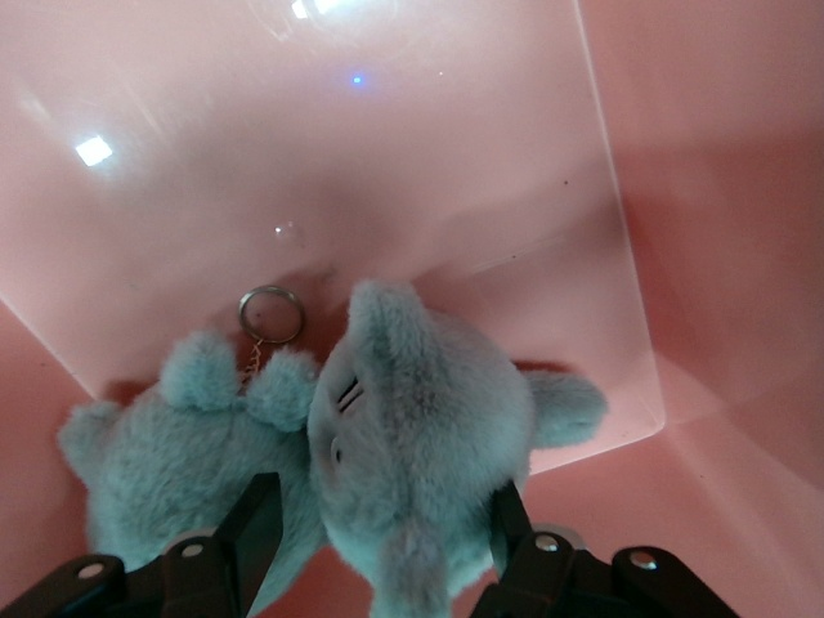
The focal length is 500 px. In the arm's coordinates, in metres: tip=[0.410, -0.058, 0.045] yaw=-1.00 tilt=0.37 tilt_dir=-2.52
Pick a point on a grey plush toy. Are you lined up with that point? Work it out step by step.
Grey plush toy: pixel (425, 417)
Spot straight below the gripper: (382, 492)
Gap right in the image ≈ 0.014 m
Gap up in the image ≈ 0.042 m
Image right, in the arm's axes = (cos(yaw), sin(yaw)) = (cos(-1.00), sin(-1.00)) = (0.540, -0.841)
Image up, in the arm's axes = (-sin(yaw), cos(yaw)) = (0.841, 0.540)
Move = gap right * image right + gap up * image up = 0.014 * (0.540, -0.841) + 0.042 * (0.841, 0.540) = (0.043, 0.011) m
New position = tip + move = (0.410, -0.058) + (0.043, 0.011) = (0.453, -0.047) m
Distance to move = sqrt(0.043^2 + 0.011^2) = 0.044 m
Lined up (within 0.02 m)? 0.044 >= 0.02, so no
